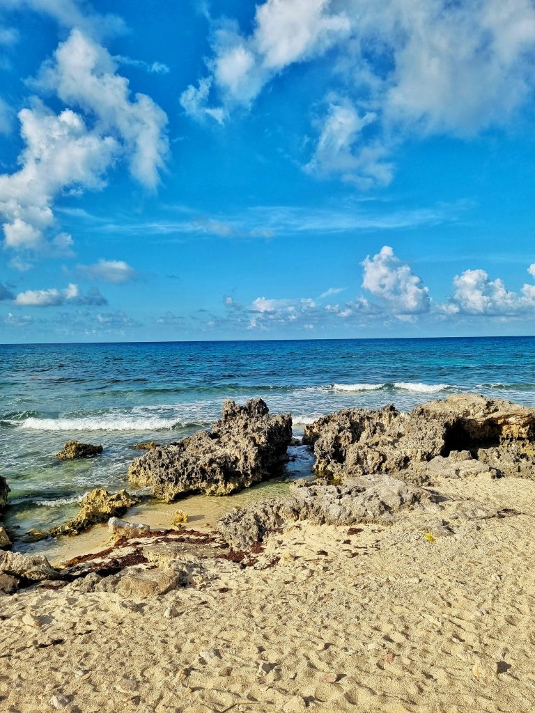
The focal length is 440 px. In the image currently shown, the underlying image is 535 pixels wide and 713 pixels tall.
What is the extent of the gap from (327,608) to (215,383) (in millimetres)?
33300

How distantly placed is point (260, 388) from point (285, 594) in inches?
1137

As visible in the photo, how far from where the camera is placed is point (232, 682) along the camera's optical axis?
467 cm

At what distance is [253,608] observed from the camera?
620cm

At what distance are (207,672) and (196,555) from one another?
3439mm

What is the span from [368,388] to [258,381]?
36.0 ft

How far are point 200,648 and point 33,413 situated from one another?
23884 millimetres

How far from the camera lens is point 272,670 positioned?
4805mm

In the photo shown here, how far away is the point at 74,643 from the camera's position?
18.1ft

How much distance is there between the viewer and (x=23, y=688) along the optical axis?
476 cm

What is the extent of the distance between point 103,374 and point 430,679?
46626 millimetres

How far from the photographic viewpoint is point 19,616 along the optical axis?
20.3 feet

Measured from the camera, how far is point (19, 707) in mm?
4480

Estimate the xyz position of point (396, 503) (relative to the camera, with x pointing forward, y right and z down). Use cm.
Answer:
(951, 275, 315)

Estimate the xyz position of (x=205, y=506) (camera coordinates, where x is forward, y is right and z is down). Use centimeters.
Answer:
(1188, -165, 401)

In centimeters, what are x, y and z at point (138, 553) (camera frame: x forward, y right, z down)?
(860, -248, 380)

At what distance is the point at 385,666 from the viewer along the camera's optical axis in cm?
481

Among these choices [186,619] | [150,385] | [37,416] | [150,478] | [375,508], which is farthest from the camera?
[150,385]

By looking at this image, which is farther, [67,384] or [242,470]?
[67,384]

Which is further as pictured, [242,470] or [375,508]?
[242,470]

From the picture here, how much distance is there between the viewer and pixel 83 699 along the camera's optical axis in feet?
14.9

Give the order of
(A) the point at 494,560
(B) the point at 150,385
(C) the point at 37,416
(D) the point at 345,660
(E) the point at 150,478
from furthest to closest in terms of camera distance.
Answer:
(B) the point at 150,385, (C) the point at 37,416, (E) the point at 150,478, (A) the point at 494,560, (D) the point at 345,660

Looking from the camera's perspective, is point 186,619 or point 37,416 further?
point 37,416
